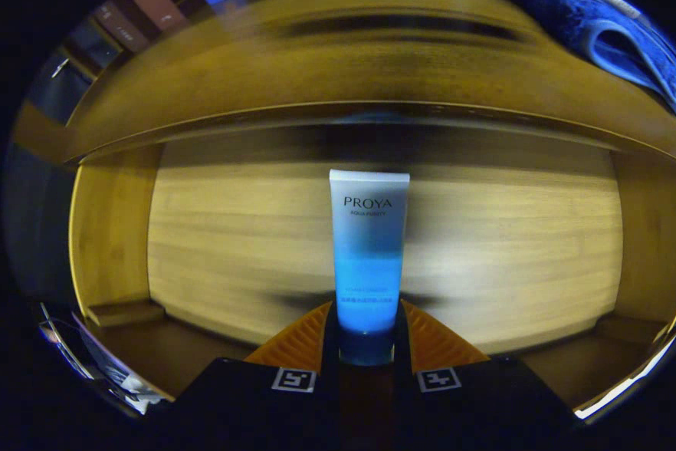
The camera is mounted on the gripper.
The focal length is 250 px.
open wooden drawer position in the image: (195, 244)
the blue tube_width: 3.1cm
